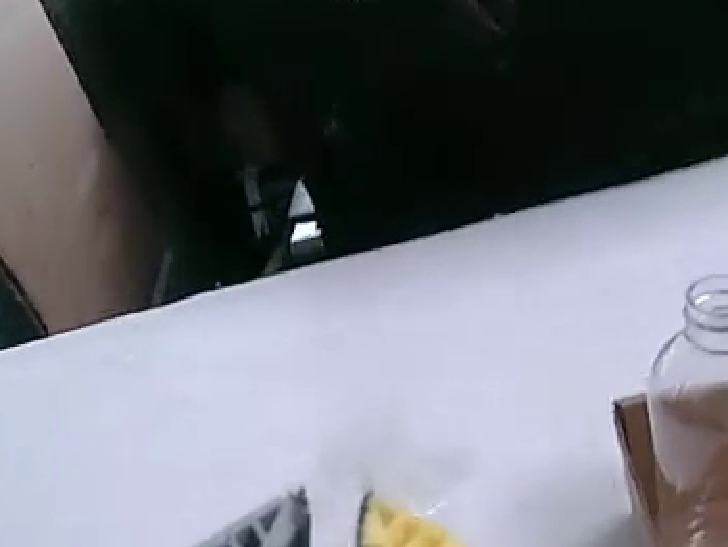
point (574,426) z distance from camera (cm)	37
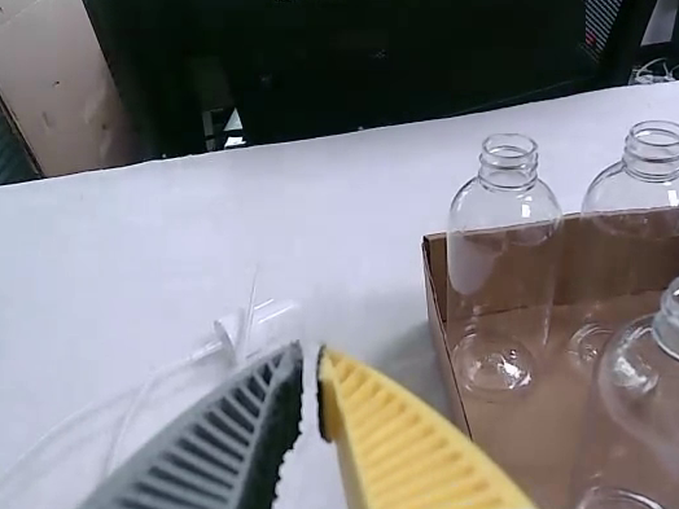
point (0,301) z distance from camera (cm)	36
